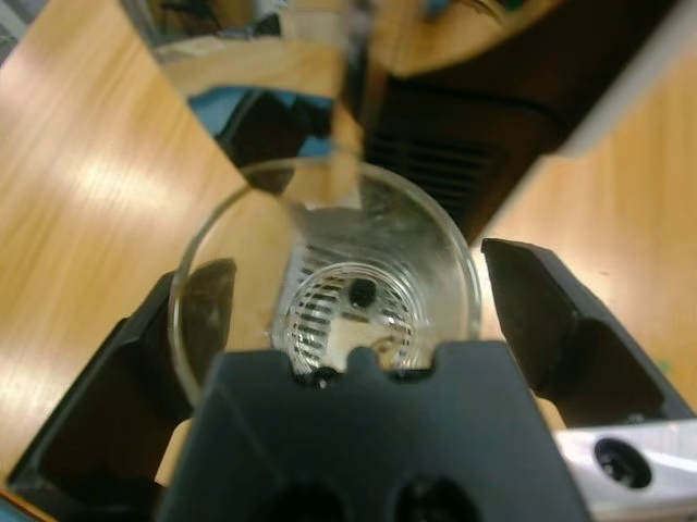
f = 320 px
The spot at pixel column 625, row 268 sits 0.176 metres from the camera.
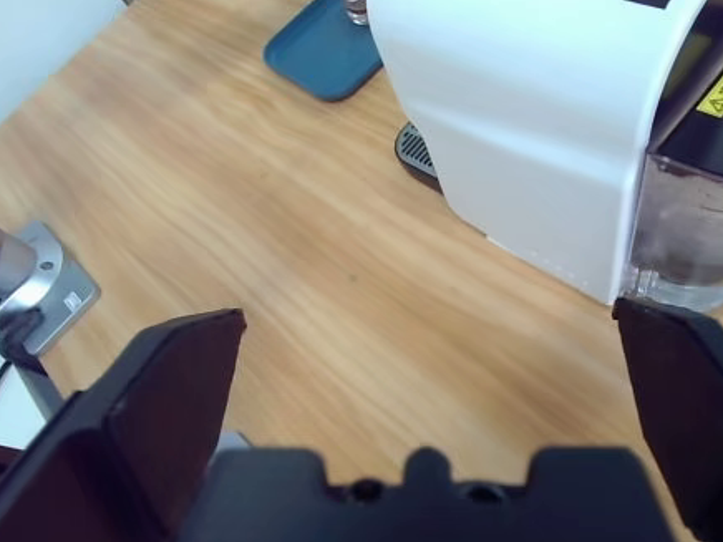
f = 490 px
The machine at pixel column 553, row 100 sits 0.251 metres from the camera.
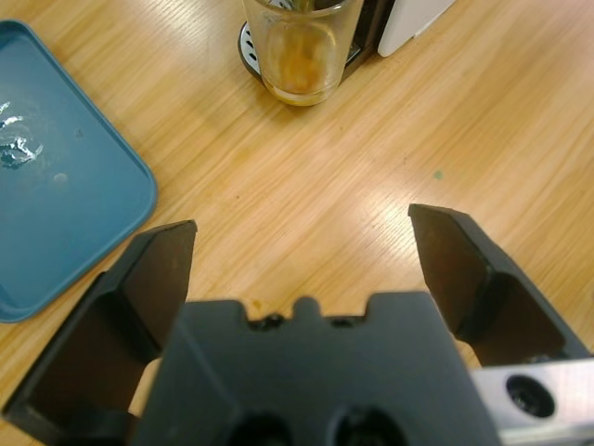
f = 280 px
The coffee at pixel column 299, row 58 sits 0.167 metres from the camera.
